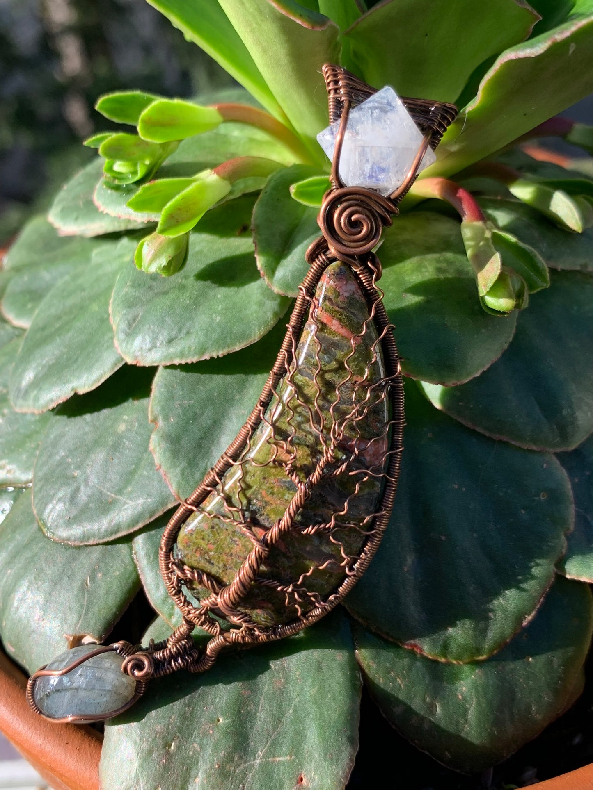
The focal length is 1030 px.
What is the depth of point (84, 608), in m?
0.179
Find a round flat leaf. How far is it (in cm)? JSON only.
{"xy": [465, 541], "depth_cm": 17.4}
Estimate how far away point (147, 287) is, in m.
0.182
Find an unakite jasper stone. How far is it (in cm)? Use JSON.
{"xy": [301, 442], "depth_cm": 15.6}
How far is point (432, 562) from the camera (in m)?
0.173
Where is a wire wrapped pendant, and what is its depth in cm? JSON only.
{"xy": [293, 449], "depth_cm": 15.5}
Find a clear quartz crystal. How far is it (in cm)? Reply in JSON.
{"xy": [377, 144], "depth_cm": 14.6}
